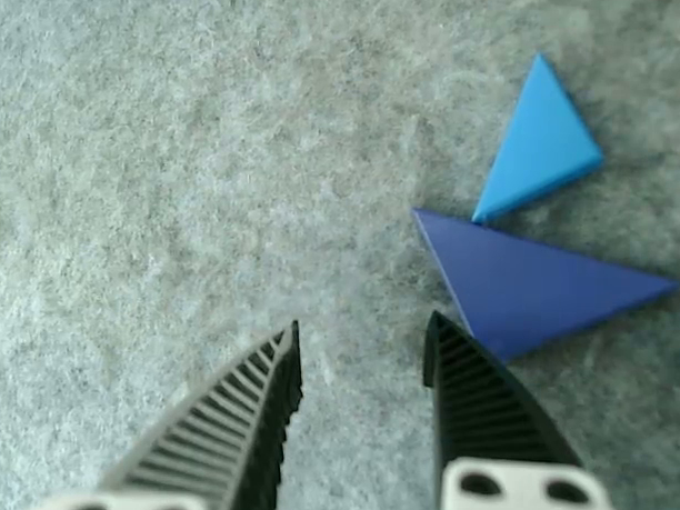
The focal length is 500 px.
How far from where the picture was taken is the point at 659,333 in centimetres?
12.0

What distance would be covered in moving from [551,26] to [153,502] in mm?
148

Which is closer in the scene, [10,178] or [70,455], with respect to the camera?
[70,455]

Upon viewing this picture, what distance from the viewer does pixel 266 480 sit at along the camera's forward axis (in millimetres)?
93

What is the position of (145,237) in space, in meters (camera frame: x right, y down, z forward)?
(-0.080, -0.007, 0.206)

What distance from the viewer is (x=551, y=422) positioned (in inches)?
3.31

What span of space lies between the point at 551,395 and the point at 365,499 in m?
0.063

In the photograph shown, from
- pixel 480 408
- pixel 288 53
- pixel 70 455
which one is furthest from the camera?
pixel 70 455

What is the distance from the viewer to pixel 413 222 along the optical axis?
6.00 inches

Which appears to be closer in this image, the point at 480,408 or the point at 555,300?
the point at 480,408

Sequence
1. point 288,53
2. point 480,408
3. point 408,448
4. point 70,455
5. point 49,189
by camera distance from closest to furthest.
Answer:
1. point 480,408
2. point 408,448
3. point 288,53
4. point 70,455
5. point 49,189

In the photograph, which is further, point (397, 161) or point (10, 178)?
point (10, 178)

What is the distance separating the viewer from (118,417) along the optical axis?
0.658 feet

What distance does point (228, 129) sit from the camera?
0.630 feet

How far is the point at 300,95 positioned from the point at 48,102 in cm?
14.9

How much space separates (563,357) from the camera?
5.07 inches

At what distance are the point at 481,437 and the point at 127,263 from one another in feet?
0.562

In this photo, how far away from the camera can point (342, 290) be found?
0.527ft

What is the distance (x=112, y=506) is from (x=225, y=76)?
16.6 cm

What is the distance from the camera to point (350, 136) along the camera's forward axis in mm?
167

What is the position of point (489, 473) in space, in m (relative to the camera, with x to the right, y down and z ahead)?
(0.020, 0.030, 0.068)

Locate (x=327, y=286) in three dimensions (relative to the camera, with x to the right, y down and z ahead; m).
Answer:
(-0.004, 0.010, 0.163)

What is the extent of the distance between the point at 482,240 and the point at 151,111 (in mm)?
153
